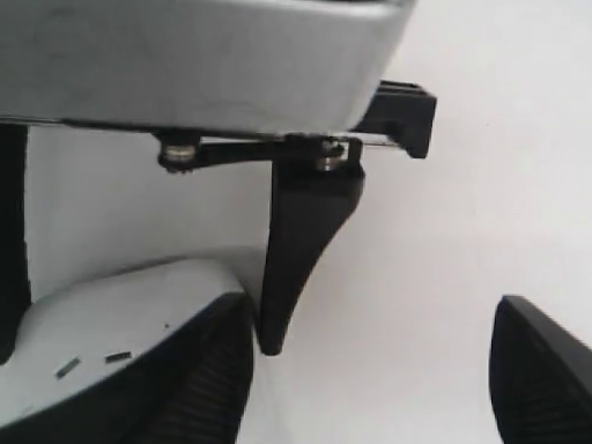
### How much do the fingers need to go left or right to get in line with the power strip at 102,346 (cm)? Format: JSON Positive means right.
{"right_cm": -8.0}

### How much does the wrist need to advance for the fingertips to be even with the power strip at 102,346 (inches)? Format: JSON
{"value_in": 1.8}

